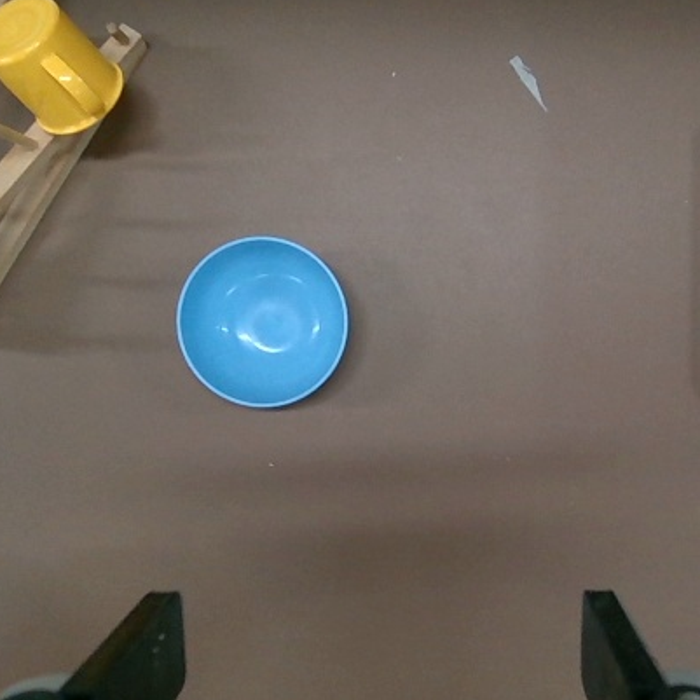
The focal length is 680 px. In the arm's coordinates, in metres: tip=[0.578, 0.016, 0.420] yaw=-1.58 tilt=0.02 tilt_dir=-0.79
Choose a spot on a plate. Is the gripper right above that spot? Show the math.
Plate: pixel (260, 306)
Where the gripper would land: (411, 385)
Gap right in the picture ~ -0.124 m
Gap up in the picture ~ 0.071 m
Picture right, in the arm's axes = (cos(yaw), sin(yaw)) = (cos(-1.58), sin(-1.58)) = (-0.009, -1.000)
Picture up, in the arm's axes = (-sin(yaw), cos(yaw)) = (1.000, -0.009)
Move = gap right * picture right + gap up * picture up = -0.124 * (-0.009, -1.000) + 0.071 * (1.000, -0.009) = (0.072, 0.123) m
New position = tip + move = (0.578, 0.016) + (0.072, 0.123) = (0.650, 0.139) m
Length of the move = sqrt(0.072**2 + 0.123**2) = 0.143 m
Lined up (within 0.02 m)? 0.143 >= 0.02, so no
